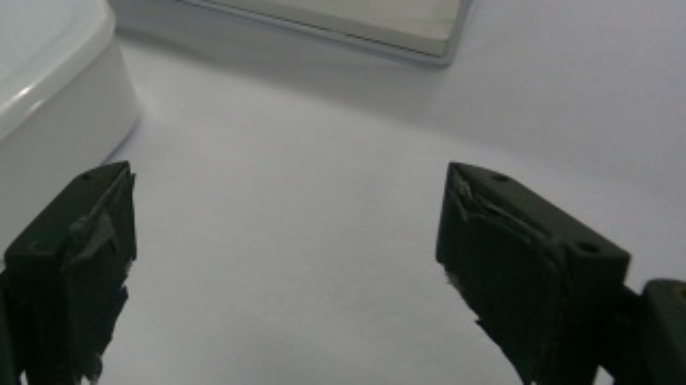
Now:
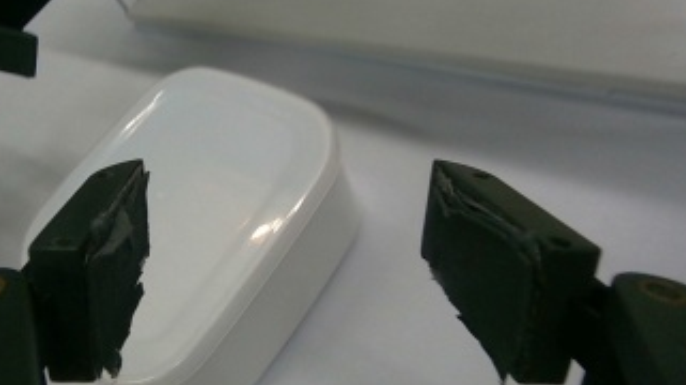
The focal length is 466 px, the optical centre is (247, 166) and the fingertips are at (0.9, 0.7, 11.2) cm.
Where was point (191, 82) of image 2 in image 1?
out of view
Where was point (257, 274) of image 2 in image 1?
[9, 114]
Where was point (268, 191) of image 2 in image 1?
[34, 51]
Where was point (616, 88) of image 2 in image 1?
[352, 31]
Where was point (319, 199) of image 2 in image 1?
[87, 60]
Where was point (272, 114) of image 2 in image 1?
out of view
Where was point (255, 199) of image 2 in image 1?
[19, 57]
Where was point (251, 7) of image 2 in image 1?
out of view
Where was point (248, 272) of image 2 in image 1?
out of view
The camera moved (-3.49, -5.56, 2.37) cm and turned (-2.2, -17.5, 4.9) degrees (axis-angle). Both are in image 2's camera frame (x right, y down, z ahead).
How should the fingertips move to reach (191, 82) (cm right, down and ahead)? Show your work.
Same point in image 1: out of view, so can't triangulate
Estimated depth ≈ 22.0 cm
Right of the camera = (x - centre x) · depth / focal length = (191 - 247) · 22.0 / 466 = -2.6 cm
Down from the camera = (y - centre y) · depth / focal length = (82 - 166) · 22.0 / 466 = -4.0 cm
Offset = (right, down, depth) - fingertips = (-2.6, -4.0, 22.0) - (0.9, 0.7, 11.2) = (-3.5, -4.7, 10.8) cm
Is that point where the fingertips would close? no
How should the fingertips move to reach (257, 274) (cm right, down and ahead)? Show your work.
Same point in image 1: (9, 114)
Lens distortion: small
Corrected for the turn = (9, 114) rotated by (2.2, 17.5, -4.9) degrees = (164, 115)
Shift in y = 115 - 274 = -159 px
Pixels from centre = 115 - 166 = -51 px
Depth = (focal length · move down - pixels from centre · move ahead) / shift = (466 · (-5.56) - (-51) · 2.37) / (-159) = (-2590.96 - (-120.87)) / (-159) = -2470.09 / (-159) = 15.5 cm
Right of the camera = (x - centre x) · depth / focal length = (257 - 247) · 15.5 / 466 = 0.3 cm
Down from the camera = (y - centre y) · depth / focal length = (274 - 166) · 15.5 / 466 = 3.6 cm
Offset = (right, down, depth) - fingertips = (0.3, 3.6, 15.5) - (0.9, 0.7, 11.2) = (-0.6, 2.9, 4.3) cm
Is that point where the fingertips would close? no
